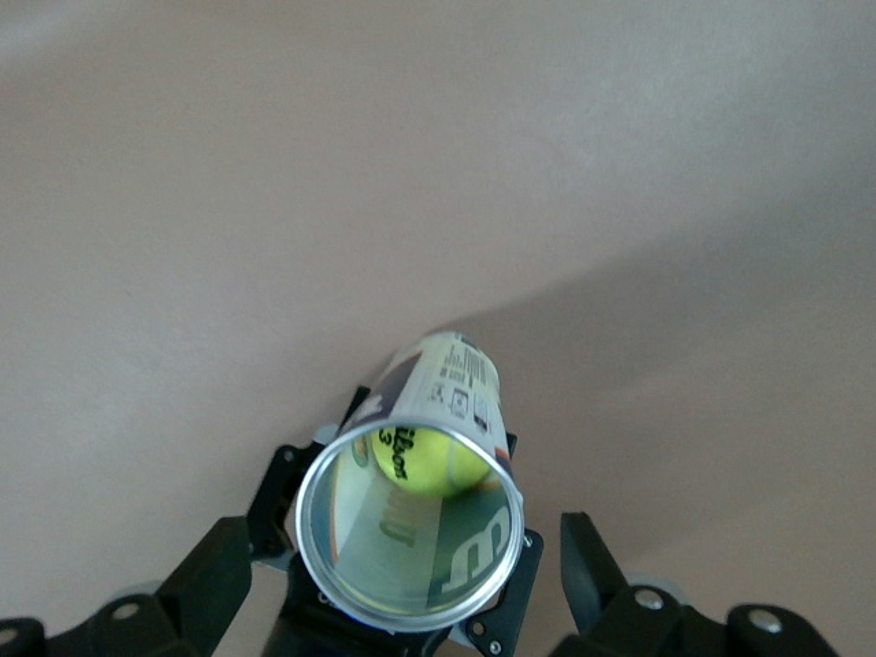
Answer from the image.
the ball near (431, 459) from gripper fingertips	8.3 cm
